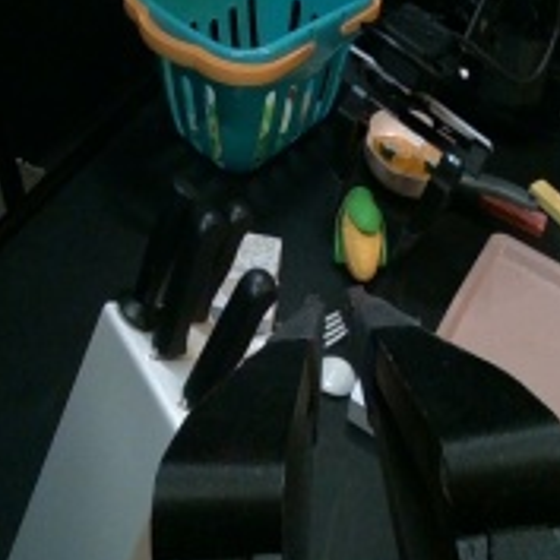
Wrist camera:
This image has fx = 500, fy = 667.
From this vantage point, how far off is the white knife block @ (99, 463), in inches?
About 10.1 in

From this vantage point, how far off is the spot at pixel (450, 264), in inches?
About 19.3 in

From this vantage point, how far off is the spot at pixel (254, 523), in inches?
About 2.8 in

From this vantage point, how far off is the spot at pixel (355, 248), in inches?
About 17.5 in

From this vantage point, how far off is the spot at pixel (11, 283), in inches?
About 17.4 in

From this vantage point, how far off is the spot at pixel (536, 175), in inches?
About 23.2 in

